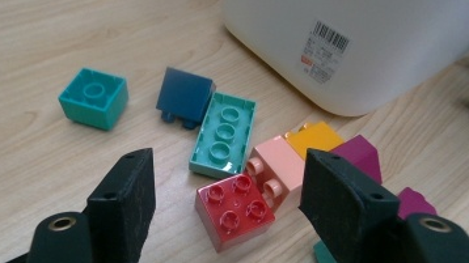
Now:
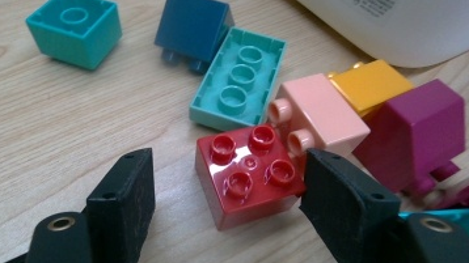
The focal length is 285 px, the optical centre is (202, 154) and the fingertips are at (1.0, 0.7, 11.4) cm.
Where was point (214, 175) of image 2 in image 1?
[210, 213]
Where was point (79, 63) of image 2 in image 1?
[97, 125]
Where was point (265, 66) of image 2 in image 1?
[241, 121]
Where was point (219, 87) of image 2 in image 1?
[209, 141]
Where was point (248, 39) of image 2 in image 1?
[227, 100]
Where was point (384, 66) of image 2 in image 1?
[324, 126]
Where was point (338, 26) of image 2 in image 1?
[295, 85]
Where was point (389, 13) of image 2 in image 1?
[329, 82]
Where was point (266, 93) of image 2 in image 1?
[244, 147]
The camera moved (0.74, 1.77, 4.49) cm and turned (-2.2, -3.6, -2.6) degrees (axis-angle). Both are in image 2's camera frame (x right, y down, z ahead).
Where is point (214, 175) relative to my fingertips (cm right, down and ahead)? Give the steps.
In image 1: (210, 213)
Lens distortion: small
Without the rotation = (210, 213) rotated by (2.2, 3.6, 2.6) degrees = (225, 203)
Shift in y = 203 − 175 = 28 px
Pixels from centre = 203 − 154 = 49 px
Depth = (focal length × move down − pixels from centre × move ahead) ÷ shift = (285 × 1.77 − 49 × 4.49) ÷ 28 = (504.45 − 220.01) ÷ 28 = 284.44 ÷ 28 = 10.2 cm
Right of the camera = (x − centre x) × depth ÷ focal length = (214 − 202) × 10.2 ÷ 285 = 0.4 cm
Down from the camera = (y − centre y) × depth ÷ focal length = (175 − 154) × 10.2 ÷ 285 = 0.8 cm
Offset = (right, down, depth) − fingertips = (0.4, 0.8, 10.2) − (1.0, 0.7, 11.4) = (-0.6, 0.1, -1.2) cm
Between the fingers? yes
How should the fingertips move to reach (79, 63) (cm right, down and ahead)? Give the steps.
In image 1: (97, 125)
Lens distortion: small
Without the rotation = (97, 125) rotated by (2.2, 3.6, 2.6) degrees = (118, 110)
Shift in y = 110 − 63 = 47 px
Pixels from centre = 110 − 154 = -44 px
Depth = (focal length × move down − pixels from centre × move ahead) ÷ shift = (285 × 1.77 − (-44) × 4.49) ÷ 47 = (504.45 − (-197.56)) ÷ 47 = 702.01 ÷ 47 = 14.9 cm
Right of the camera = (x − centre x) × depth ÷ focal length = (79 − 202) × 14.9 ÷ 285 = -6.4 cm
Down from the camera = (y − centre y) × depth ÷ focal length = (63 − 154) × 14.9 ÷ 285 = -4.8 cm
Offset = (right, down, depth) − fingertips = (-6.4, -4.8, 14.9) − (1.0, 0.7, 11.4) = (-7.4, -5.5, 3.5) cm
Between the fingers? no
